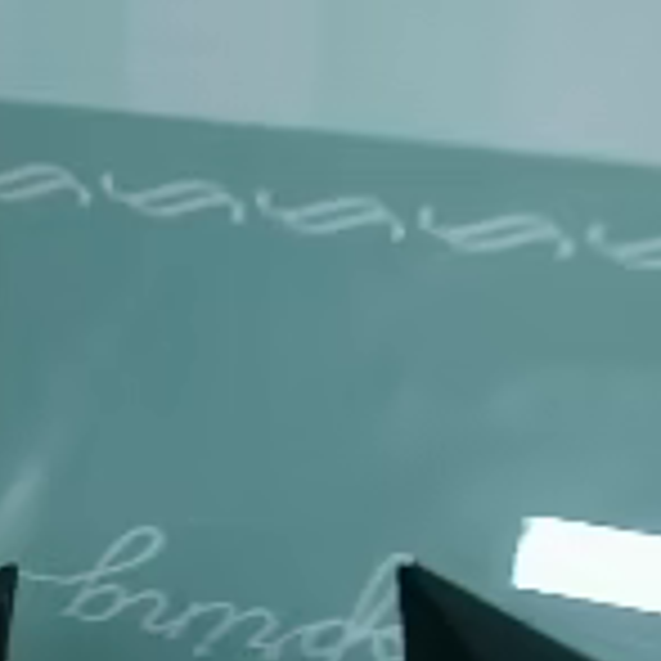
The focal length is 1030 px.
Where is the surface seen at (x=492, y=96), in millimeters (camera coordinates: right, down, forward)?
(34, -50, 231)

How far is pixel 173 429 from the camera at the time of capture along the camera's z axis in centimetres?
26.6

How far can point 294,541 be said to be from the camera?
0.273 meters

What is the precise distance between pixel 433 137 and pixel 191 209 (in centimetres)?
5.8

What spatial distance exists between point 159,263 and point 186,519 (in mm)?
73

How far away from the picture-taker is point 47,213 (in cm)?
24.6

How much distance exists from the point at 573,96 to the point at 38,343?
0.140 metres

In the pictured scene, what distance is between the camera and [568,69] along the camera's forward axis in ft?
0.748

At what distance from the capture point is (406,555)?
271 millimetres

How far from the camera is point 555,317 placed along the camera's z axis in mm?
246

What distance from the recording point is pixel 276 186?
0.789 feet

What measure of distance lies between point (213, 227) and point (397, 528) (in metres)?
0.091

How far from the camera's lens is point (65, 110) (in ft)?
0.777

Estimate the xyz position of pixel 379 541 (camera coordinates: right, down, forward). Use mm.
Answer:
(13, 55, 270)

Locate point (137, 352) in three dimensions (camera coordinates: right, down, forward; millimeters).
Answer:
(-49, 6, 259)

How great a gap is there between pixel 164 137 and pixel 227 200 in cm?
2.0

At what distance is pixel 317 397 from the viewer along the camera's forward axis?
0.258 metres

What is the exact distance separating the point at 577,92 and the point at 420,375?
0.072 metres
